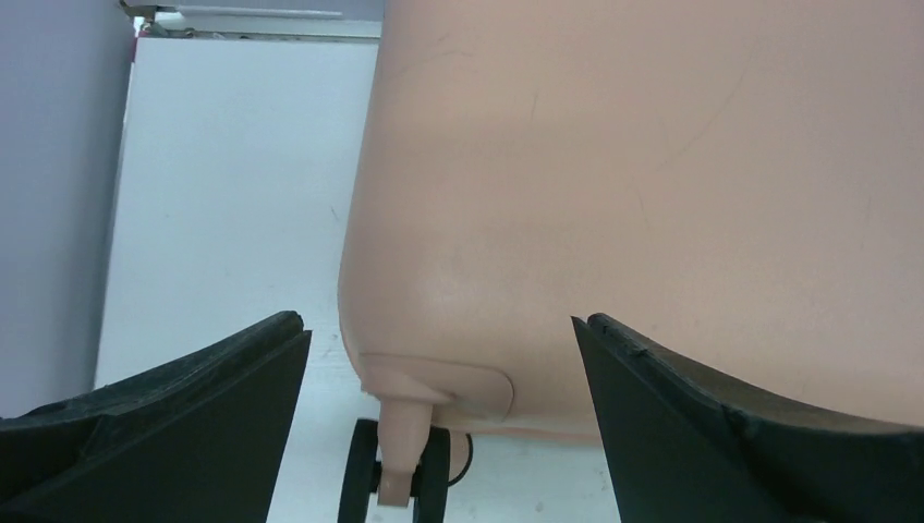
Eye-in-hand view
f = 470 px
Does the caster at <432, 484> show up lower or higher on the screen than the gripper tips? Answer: lower
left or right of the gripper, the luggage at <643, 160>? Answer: right
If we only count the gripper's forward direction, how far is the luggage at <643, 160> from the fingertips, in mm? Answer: approximately 112 millimetres
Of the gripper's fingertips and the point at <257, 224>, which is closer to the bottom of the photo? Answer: the gripper's fingertips
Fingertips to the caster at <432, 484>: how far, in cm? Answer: approximately 11 centimetres
